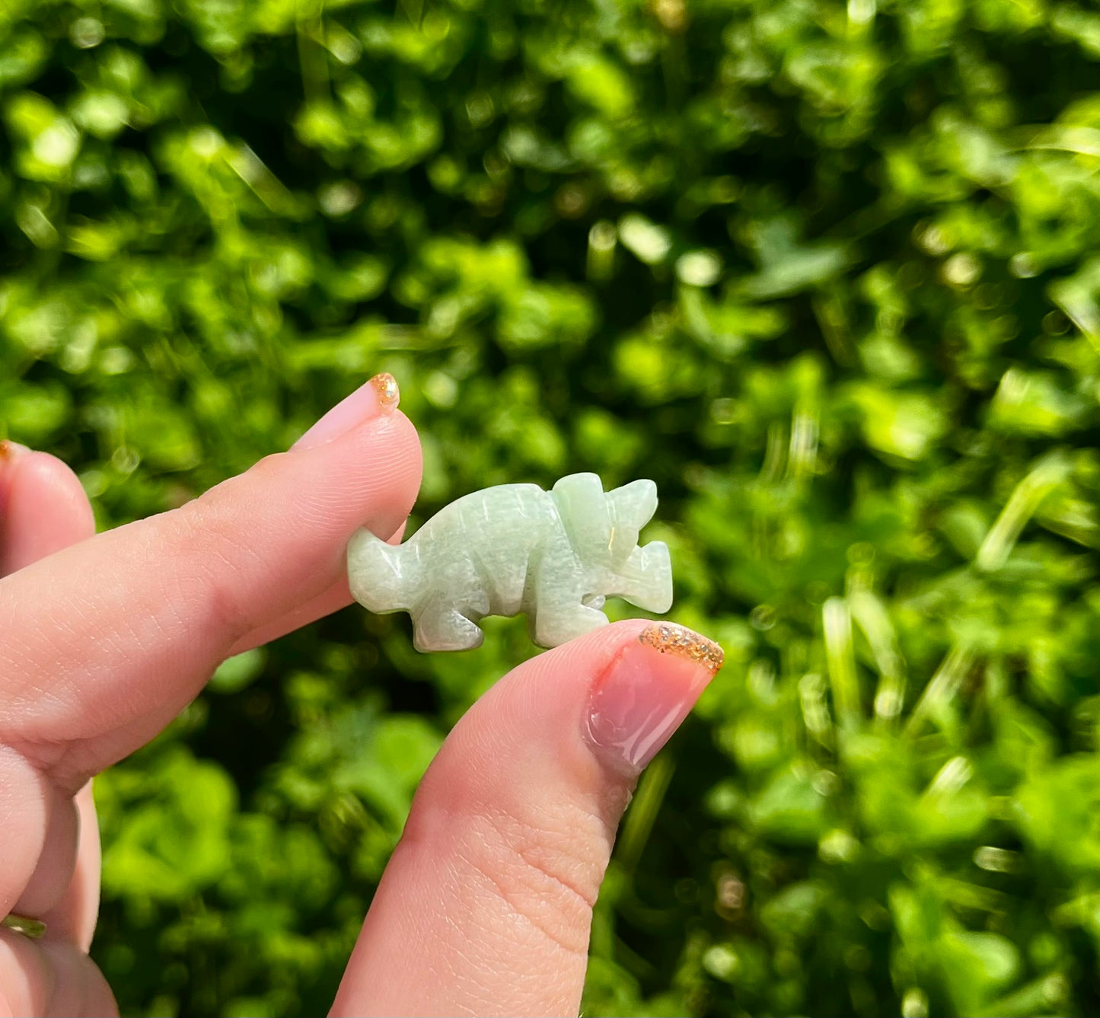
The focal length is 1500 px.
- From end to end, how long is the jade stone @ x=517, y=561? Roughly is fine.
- Best guess, 32 mm.
